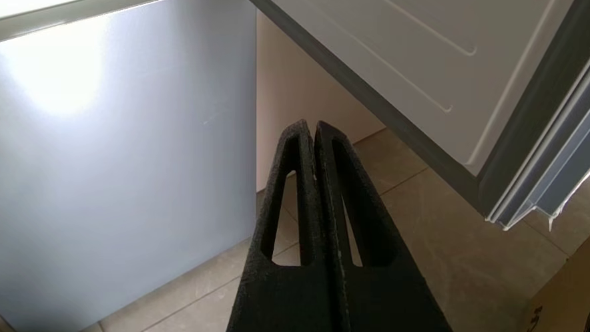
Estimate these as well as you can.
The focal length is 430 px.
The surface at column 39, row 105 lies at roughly 622 mm from the camera.
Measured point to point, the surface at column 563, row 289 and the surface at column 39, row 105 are 1079 mm apart.
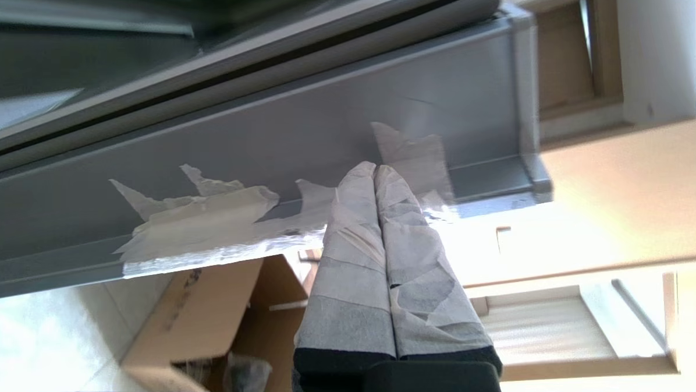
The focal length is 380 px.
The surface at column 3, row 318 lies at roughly 956 mm from the camera.
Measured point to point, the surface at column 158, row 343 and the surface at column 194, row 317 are 136 mm apart.
